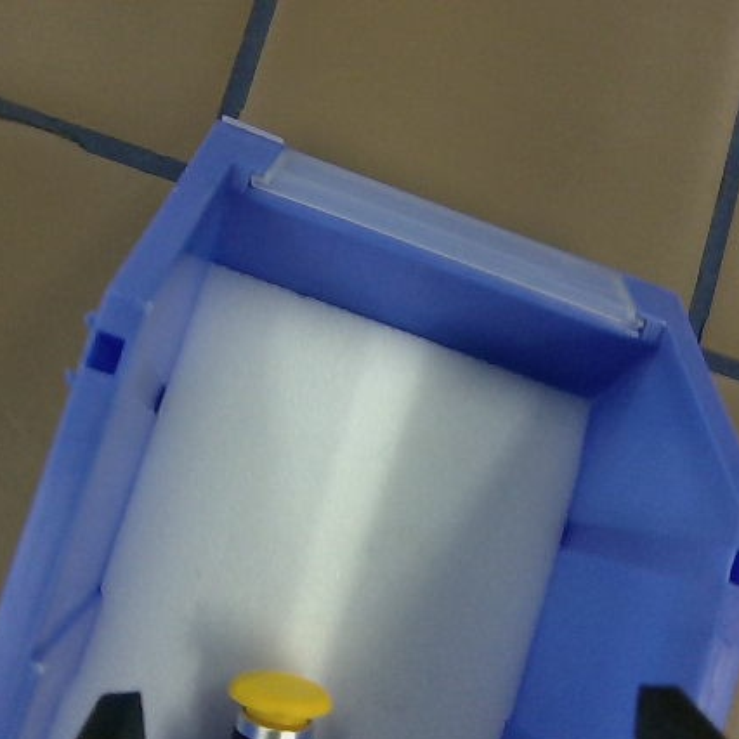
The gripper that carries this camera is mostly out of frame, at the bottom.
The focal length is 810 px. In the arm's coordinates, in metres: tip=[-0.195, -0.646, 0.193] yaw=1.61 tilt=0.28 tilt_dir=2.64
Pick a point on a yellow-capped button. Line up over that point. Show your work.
Yellow-capped button: pixel (281, 701)
Spot straight below the gripper: (298, 615)
Error right in the image ≈ -0.009 m
Error up in the image ≈ -0.027 m
Image right, in the arm's axes = (cos(yaw), sin(yaw)) = (cos(1.61), sin(1.61)) = (-0.039, 0.999)
Image up, in the arm's axes = (-sin(yaw), cos(yaw)) = (-0.999, -0.039)
Move = error right × image right + error up × image up = -0.009 × (-0.039, 0.999) + (-0.027) × (-0.999, -0.039) = (0.027, -0.008) m
Goal = tip + move = (-0.195, -0.646) + (0.027, -0.008) = (-0.168, -0.654) m
Distance to move = √(0.027² + (-0.008)²) = 0.028 m
Lined up already (within 0.02 m)? 0.028 ≥ 0.02, so no
